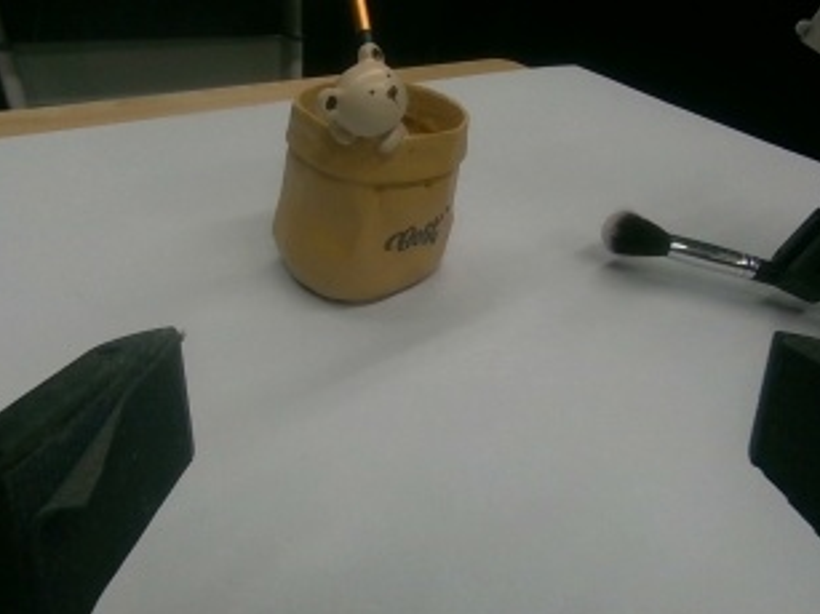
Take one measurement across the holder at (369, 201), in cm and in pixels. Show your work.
Physical span: about 9.7 cm
Edges: (345, 300), (390, 66)
Span in the image = sqrt((390 - 345)^2 + (300 - 66)^2) = 238 px
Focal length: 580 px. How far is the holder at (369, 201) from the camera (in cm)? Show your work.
Depth = focal length * physical span / span in the image = 580 * 9.7 / 238 = 23.6 cm
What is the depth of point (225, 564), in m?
0.163
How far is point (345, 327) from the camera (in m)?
0.251
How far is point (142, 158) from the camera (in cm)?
34.7
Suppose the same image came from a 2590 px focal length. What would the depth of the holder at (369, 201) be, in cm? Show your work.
Depth = focal length * physical span / span in the image = 2590 * 9.7 / 238 = 105.6 cm
